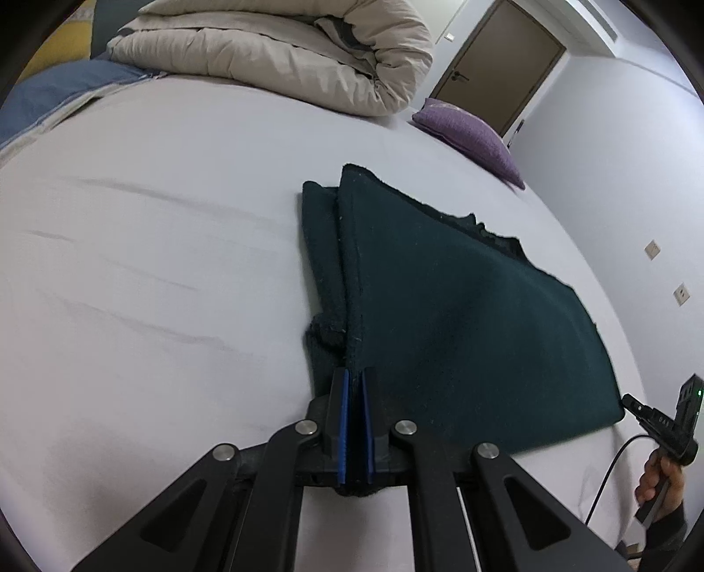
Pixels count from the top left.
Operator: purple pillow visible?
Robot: Yes
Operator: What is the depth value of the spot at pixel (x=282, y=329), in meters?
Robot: The spot at pixel (x=282, y=329) is at a depth of 0.141 metres.
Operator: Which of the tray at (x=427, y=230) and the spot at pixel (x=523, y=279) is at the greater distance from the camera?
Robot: No tray in view, so I can't say.
